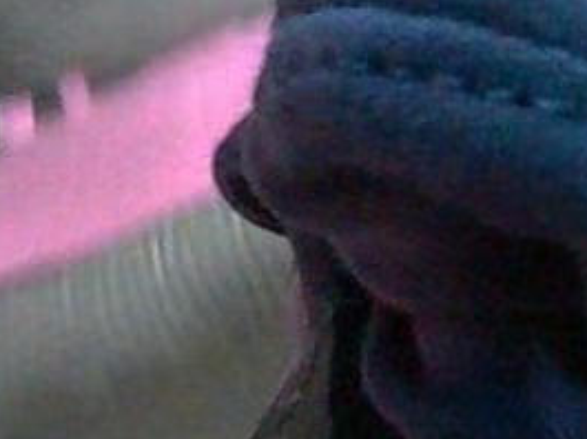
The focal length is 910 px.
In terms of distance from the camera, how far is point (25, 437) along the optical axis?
94.8 centimetres

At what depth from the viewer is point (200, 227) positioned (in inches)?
35.01

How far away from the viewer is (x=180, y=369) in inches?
35.63

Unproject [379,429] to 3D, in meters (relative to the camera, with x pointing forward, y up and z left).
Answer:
(0.064, -0.015, -0.006)

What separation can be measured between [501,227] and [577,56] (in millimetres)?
12

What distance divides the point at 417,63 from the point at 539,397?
2.3cm

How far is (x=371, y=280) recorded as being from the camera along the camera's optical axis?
0.207 ft

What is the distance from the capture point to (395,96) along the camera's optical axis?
2.29 inches

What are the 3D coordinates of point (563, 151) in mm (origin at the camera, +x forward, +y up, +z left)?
(54, 4, -17)

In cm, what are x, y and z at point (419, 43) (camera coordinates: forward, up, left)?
(5.9, 1.2, -0.8)

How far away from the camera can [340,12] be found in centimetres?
6.4

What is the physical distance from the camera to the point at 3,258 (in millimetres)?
944

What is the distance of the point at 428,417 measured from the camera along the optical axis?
59 mm

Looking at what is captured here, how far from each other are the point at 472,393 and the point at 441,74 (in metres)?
0.02

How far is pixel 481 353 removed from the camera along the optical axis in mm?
57
